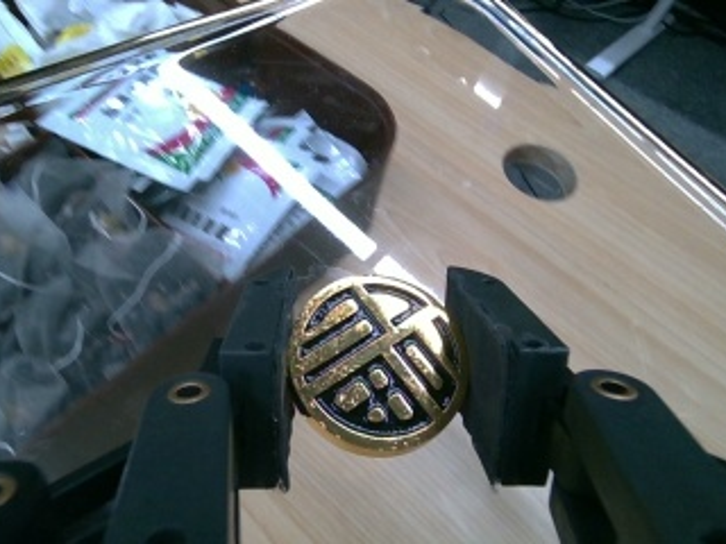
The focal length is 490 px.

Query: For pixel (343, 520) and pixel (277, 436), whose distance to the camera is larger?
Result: Pixel (343, 520)
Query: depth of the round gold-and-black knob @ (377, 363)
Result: Roughly 9.1 cm
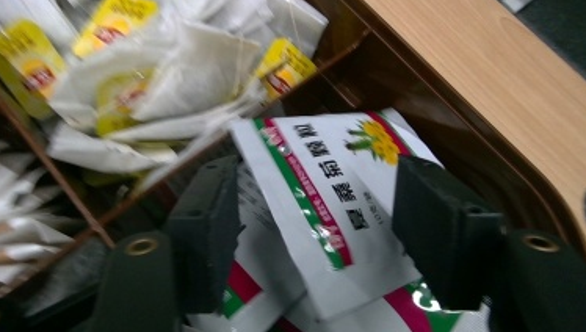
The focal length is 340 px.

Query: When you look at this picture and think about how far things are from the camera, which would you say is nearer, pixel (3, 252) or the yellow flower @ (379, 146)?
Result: Pixel (3, 252)
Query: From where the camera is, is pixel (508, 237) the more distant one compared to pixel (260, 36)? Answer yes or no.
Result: No
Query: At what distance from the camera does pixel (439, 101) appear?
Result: Roughly 13.8 cm
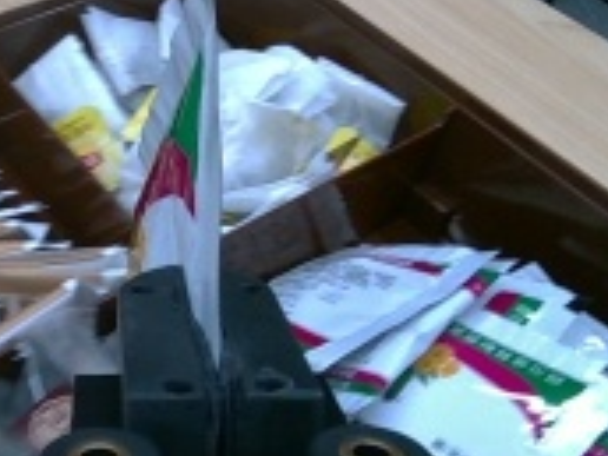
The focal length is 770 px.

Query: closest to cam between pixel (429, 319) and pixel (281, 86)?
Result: Pixel (429, 319)
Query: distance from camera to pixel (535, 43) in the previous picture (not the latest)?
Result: Roughly 25.7 cm
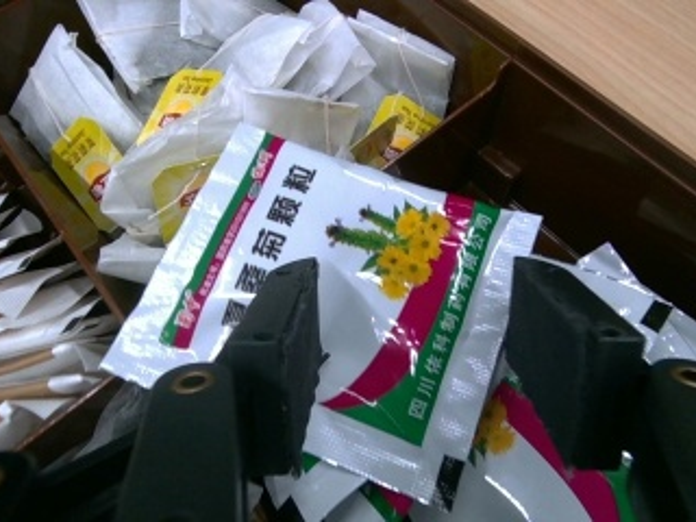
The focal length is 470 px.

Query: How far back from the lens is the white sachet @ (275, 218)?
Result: Roughly 11.8 cm
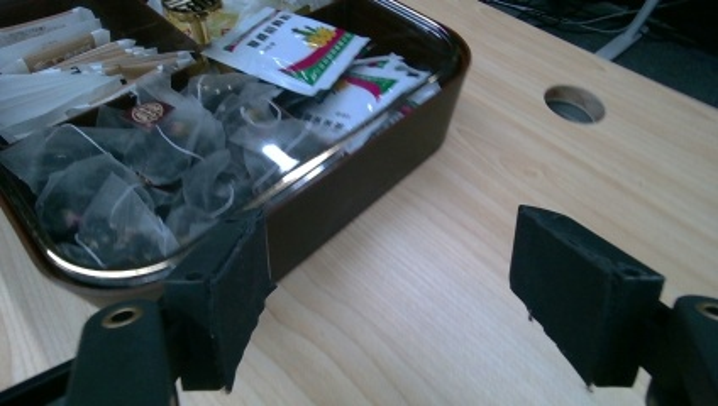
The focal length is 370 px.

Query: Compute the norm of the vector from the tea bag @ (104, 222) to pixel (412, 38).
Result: Roughly 22.4 cm
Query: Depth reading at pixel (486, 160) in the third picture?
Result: Roughly 29.2 cm
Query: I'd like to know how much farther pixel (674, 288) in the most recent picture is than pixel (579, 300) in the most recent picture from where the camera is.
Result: Roughly 14.2 cm
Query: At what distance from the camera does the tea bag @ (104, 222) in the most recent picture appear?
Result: Roughly 16.3 cm
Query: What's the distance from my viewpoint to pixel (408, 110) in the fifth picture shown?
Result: Roughly 20.0 cm
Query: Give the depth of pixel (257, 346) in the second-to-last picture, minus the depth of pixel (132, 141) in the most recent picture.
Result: -12.1 cm
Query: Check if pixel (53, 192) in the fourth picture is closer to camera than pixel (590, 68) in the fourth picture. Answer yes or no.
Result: Yes
